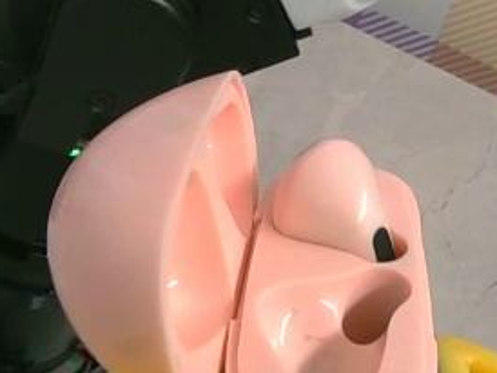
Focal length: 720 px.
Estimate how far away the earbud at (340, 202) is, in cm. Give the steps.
Real size ≈ 1.3 cm
Edge pixels: (328, 247), (356, 145)
Size in pixels = √((356 − 328)² + (247 − 145)²) = 106 px
Distance from the camera = focal length × real size ÷ size in pixels = 720 × 1.3 ÷ 106 = 8.8 cm
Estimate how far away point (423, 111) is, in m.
0.63
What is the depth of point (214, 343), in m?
0.07
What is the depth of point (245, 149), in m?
0.09
